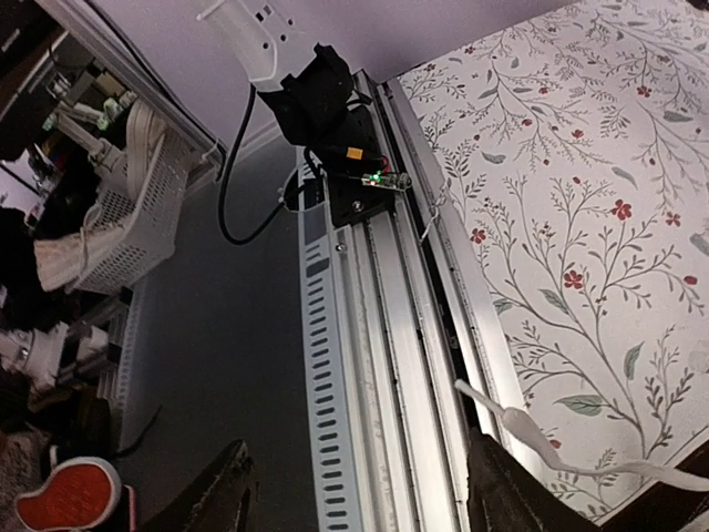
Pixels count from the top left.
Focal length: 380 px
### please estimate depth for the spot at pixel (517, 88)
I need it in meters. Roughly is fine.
It's about 0.38 m away.

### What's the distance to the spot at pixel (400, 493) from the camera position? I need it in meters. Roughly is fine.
0.24 m, roughly.

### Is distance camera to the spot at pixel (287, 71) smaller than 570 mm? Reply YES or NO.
YES

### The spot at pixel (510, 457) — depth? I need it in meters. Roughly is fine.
Estimated at 0.08 m.

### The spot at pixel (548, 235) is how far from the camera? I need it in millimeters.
The camera is 281 mm from the spot at pixel (548, 235).

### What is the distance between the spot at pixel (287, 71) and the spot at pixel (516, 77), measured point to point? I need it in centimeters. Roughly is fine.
It's about 27 cm.

